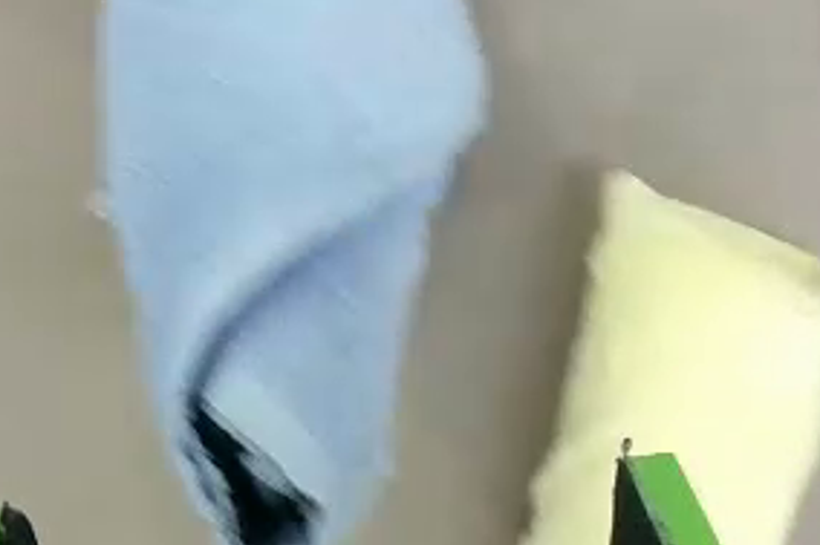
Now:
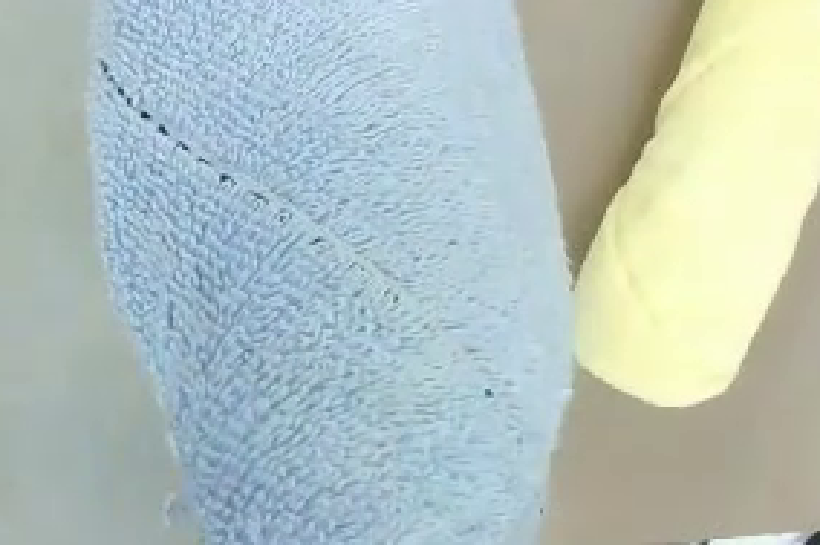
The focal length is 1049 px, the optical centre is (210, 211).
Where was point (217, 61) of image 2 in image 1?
moved
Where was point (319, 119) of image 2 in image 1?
moved
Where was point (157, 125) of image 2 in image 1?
moved
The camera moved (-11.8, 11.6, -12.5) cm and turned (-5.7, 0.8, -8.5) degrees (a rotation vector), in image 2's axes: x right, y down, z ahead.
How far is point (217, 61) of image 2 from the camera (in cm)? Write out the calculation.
In image 1: it moved, so can't triangulate
Depth ≈ 12.8 cm
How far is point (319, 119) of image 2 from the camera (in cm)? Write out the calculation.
In image 1: it moved, so can't triangulate
Depth ≈ 12.2 cm
